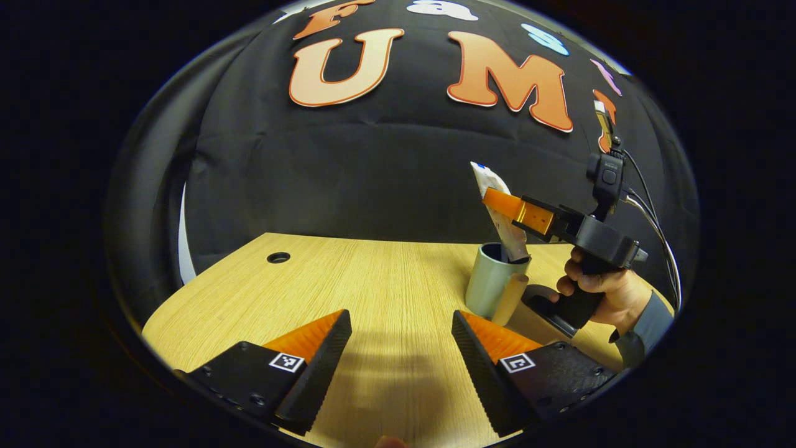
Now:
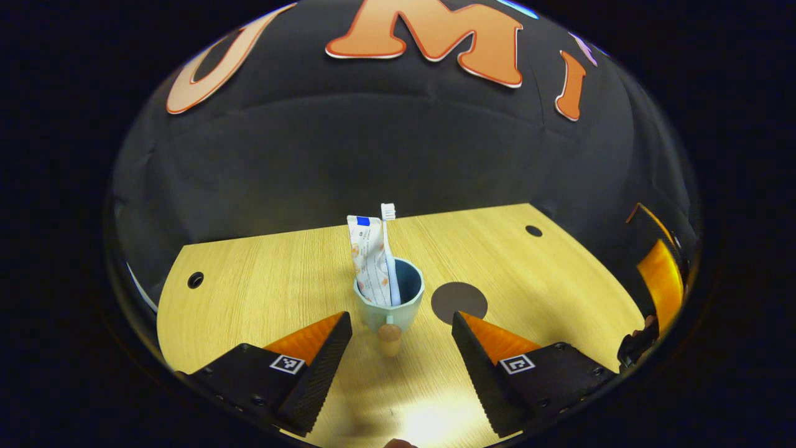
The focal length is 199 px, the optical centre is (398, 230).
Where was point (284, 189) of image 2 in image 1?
[399, 198]
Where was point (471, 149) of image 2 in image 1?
[542, 183]
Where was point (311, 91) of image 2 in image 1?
[436, 123]
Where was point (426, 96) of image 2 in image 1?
[512, 139]
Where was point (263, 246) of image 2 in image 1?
[361, 246]
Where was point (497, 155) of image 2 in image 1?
[560, 190]
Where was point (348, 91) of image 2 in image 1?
[462, 129]
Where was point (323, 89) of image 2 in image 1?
[444, 124]
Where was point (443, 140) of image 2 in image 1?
[523, 175]
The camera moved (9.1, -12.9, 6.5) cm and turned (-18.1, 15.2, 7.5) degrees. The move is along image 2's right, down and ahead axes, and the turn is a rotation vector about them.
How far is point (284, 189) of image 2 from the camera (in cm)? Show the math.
Same point in image 1: (399, 198)
Lens distortion: too large to triangulate
Depth by eye ≈ 34.8 cm
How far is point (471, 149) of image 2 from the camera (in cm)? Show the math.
Same point in image 1: (542, 183)
Lens distortion: too large to triangulate
Depth by eye ≈ 37.6 cm
